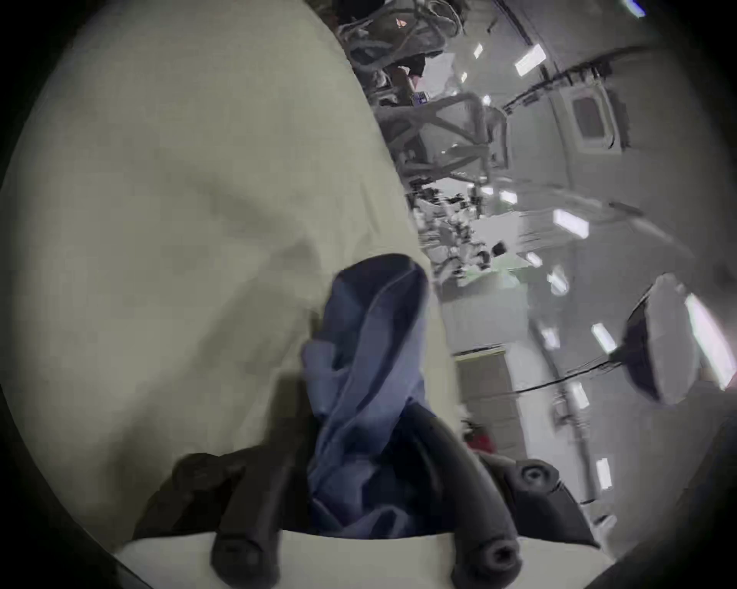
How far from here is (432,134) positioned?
809 millimetres

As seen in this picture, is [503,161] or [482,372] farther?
[482,372]

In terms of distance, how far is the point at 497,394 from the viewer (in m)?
1.00

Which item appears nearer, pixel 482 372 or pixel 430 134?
pixel 430 134

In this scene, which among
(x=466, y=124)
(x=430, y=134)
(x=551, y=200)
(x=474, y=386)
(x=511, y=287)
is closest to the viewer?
(x=466, y=124)

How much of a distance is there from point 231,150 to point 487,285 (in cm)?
375.3

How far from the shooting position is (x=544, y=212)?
14.739 feet

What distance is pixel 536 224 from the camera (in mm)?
4586

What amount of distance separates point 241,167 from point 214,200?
0.03 meters

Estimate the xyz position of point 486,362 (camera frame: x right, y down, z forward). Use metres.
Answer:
(0.750, 0.429, 1.220)

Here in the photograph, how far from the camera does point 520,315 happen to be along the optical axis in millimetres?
2904

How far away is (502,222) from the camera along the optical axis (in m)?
4.92

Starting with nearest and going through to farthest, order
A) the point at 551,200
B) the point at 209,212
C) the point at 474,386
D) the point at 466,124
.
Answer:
1. the point at 209,212
2. the point at 466,124
3. the point at 474,386
4. the point at 551,200

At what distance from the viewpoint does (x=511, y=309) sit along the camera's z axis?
292.2 centimetres

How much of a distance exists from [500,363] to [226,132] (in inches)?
59.09

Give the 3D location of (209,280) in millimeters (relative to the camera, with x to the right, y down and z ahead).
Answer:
(-53, -5, 60)

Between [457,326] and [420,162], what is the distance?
2889 millimetres

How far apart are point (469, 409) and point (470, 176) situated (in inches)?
48.66

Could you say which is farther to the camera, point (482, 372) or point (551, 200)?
point (551, 200)

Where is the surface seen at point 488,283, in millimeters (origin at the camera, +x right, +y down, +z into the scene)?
(1983, -188, 3297)

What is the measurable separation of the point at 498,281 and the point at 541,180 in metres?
4.55

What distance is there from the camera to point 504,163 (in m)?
0.78

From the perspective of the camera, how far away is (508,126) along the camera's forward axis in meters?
0.62
